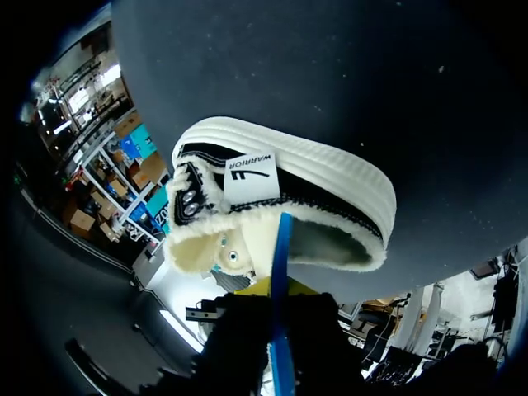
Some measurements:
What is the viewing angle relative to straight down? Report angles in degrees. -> 65
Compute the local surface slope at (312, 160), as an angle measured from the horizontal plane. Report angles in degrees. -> 82
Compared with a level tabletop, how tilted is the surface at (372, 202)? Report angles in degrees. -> 78
